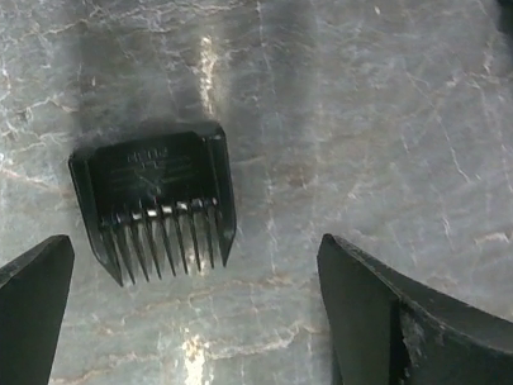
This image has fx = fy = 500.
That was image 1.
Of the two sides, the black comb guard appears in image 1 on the left.
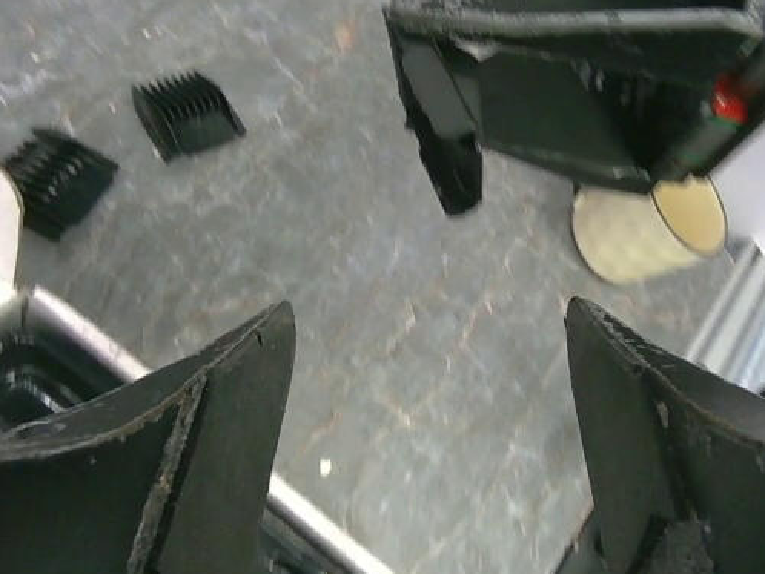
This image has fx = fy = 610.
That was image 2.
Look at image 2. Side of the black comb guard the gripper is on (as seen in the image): right
